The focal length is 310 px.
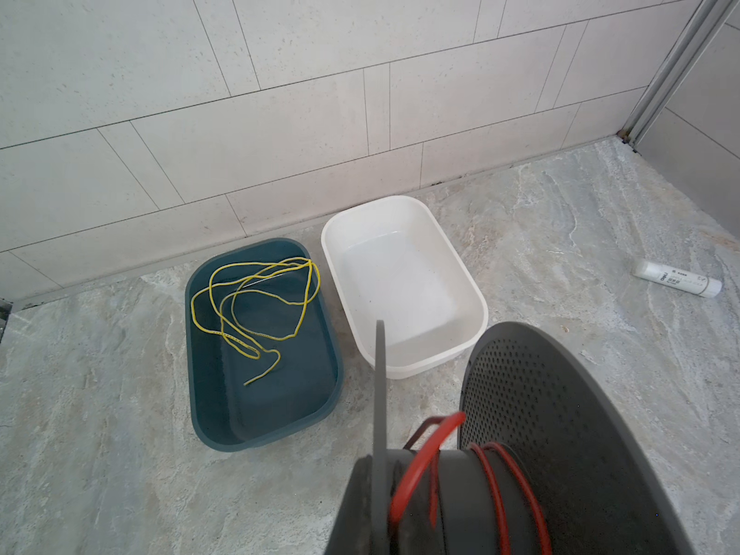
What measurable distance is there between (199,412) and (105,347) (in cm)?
22.9

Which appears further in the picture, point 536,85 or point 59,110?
point 536,85

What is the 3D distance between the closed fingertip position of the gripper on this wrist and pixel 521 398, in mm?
67

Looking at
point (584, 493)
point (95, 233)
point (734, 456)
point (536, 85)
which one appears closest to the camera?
point (584, 493)

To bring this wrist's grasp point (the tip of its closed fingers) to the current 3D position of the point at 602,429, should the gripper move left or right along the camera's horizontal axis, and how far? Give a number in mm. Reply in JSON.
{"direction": "right", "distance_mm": 62}

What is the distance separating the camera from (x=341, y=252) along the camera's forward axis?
19.15 inches

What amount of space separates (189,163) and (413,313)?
37.0 cm

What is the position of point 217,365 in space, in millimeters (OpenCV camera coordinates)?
(-194, 105, 393)

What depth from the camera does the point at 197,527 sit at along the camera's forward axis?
319 mm

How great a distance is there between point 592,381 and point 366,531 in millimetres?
76

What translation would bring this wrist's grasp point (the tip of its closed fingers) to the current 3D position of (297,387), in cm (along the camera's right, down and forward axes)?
(-9.3, 7.4, 29.6)

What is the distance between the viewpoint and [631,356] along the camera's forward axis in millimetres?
390

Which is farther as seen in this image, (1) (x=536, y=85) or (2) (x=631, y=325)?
(1) (x=536, y=85)

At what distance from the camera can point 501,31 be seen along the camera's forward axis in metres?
0.443

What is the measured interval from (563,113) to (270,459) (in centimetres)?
71.0

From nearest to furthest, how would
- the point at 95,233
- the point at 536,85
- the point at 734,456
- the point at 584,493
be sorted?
the point at 584,493 → the point at 734,456 → the point at 95,233 → the point at 536,85

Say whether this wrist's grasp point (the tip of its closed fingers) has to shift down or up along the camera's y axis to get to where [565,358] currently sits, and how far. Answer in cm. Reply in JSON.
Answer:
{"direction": "up", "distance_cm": 3.1}

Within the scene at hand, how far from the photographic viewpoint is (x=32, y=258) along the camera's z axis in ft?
1.545

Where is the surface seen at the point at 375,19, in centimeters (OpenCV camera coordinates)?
(0.7, -28.9, 39.0)

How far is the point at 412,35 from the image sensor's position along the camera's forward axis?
1.359 ft

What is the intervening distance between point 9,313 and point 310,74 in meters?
0.588

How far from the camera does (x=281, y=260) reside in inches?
17.58

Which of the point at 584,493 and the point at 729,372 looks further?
the point at 729,372

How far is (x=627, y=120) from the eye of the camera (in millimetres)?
641

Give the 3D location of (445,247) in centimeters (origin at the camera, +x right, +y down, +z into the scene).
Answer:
(10.3, -3.7, 42.4)

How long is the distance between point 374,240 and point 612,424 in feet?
1.446

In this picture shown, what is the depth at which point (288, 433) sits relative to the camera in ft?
1.026
